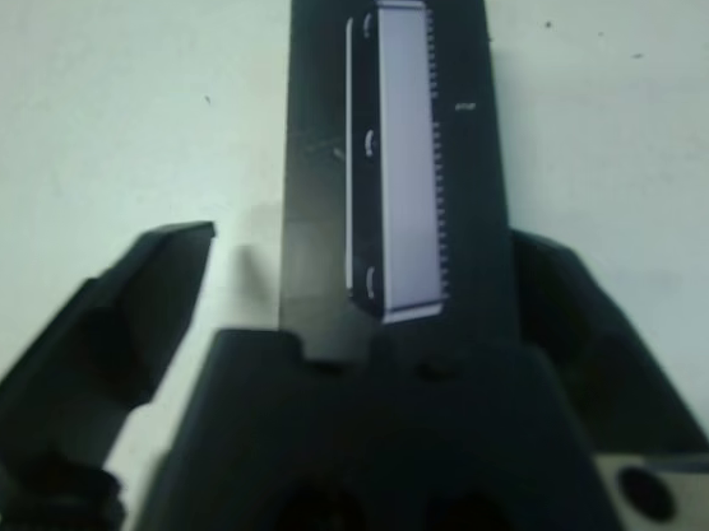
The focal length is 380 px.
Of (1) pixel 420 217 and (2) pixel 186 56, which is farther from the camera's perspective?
(2) pixel 186 56

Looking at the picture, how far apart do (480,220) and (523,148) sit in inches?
1.73

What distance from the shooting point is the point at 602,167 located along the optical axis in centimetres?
11.4

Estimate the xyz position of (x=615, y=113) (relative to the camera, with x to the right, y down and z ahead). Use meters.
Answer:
(0.081, -0.047, 0.117)

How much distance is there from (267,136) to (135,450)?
0.106m

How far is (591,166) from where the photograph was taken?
0.376 ft

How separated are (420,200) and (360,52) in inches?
1.88

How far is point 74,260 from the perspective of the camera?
0.126m

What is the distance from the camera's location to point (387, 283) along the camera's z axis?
8.7 centimetres

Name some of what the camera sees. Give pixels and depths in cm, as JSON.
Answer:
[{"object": "lid", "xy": [393, 152], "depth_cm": 9.8}]

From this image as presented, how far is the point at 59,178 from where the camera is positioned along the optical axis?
0.134 metres

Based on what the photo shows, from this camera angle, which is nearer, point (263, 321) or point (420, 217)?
point (420, 217)

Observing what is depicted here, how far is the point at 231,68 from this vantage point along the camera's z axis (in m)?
0.135

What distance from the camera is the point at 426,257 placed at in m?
0.088

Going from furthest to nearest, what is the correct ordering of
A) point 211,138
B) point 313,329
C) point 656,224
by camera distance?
point 211,138, point 656,224, point 313,329

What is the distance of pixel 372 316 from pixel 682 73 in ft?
0.418

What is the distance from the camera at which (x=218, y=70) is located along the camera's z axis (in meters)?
0.136

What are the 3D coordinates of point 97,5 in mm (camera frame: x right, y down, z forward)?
(-103, -105, 148)
